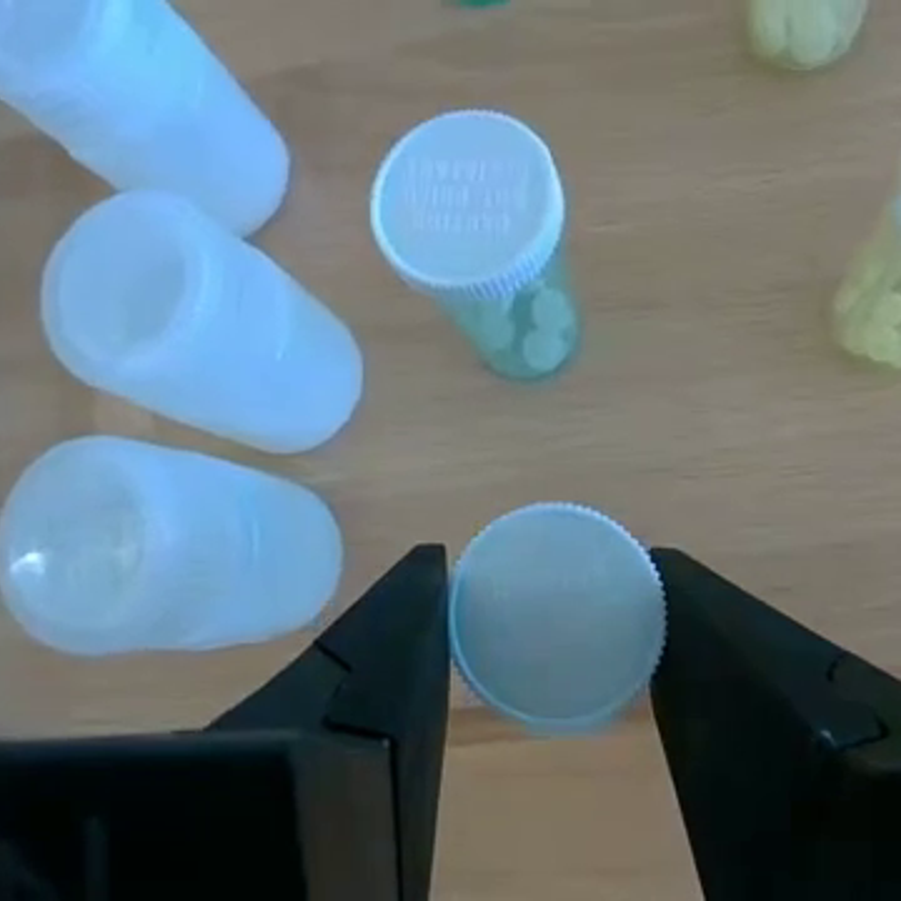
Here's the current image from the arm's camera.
What's the depth of the yellow-pill bottle near (812, 48) in this frame? In metres, please.
=> It's about 0.160 m away.
What's the depth of the white-topped bottle near (188, 329) in this frame? In metres, please.
=> It's about 0.118 m away.
What's the white-topped bottle near (188, 329)'s width? In metres, please.
=> My estimate is 0.031 m.
Measure the white-topped bottle near (188, 329) for me, longest side. In metres, please.
=> Roughly 0.063 m at its longest.
